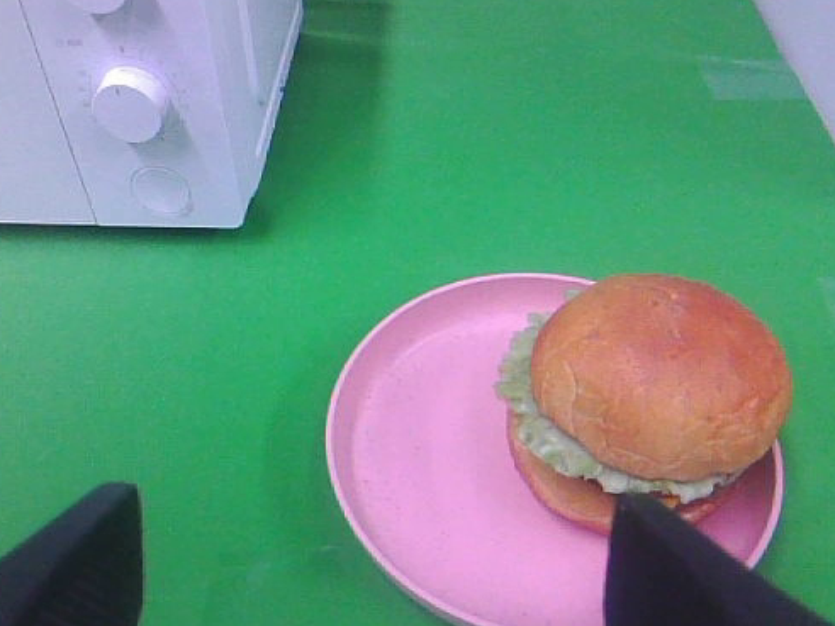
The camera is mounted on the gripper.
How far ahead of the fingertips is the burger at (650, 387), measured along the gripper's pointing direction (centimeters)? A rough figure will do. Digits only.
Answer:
20
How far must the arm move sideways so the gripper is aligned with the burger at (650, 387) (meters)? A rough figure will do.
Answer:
right by 0.11
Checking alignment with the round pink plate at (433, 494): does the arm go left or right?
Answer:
right
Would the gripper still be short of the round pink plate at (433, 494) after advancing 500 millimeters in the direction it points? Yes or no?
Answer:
No
